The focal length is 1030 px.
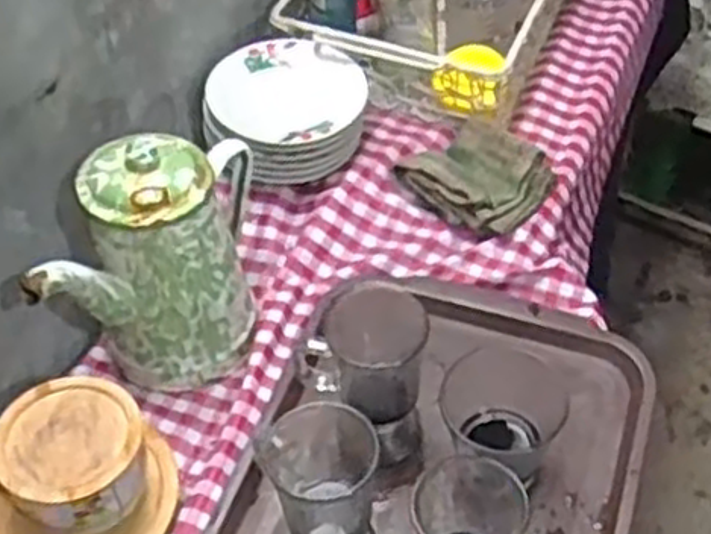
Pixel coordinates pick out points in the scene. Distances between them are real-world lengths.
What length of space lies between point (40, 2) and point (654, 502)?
122.9 cm

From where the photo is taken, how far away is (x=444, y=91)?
41.01 inches

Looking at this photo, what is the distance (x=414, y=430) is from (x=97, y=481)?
25.9 centimetres

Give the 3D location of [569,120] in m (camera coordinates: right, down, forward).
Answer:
(0.223, -0.153, 1.057)

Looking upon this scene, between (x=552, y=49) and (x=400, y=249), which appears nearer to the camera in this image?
(x=400, y=249)

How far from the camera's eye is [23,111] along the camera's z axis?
79.5 centimetres

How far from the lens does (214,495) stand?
0.809m

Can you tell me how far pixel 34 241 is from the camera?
0.854m

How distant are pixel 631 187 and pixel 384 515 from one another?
4.228 feet

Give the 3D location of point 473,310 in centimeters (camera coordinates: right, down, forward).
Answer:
(10.8, 3.9, 92.7)

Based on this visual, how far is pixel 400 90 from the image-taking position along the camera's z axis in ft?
3.516

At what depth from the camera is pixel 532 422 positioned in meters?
0.812

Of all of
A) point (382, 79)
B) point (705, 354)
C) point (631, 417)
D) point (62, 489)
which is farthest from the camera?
point (705, 354)

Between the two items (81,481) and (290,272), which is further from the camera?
(290,272)

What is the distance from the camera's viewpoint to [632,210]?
194.2 centimetres

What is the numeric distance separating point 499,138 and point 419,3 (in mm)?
167

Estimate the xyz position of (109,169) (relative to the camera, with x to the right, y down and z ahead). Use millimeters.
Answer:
(-180, -72, 779)

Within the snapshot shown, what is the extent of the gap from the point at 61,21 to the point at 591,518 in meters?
0.561

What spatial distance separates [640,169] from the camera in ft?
6.322

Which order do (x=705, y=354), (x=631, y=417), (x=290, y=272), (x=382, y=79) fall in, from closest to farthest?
(x=631, y=417)
(x=290, y=272)
(x=382, y=79)
(x=705, y=354)

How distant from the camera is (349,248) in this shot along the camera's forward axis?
973 mm

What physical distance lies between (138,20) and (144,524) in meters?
0.420
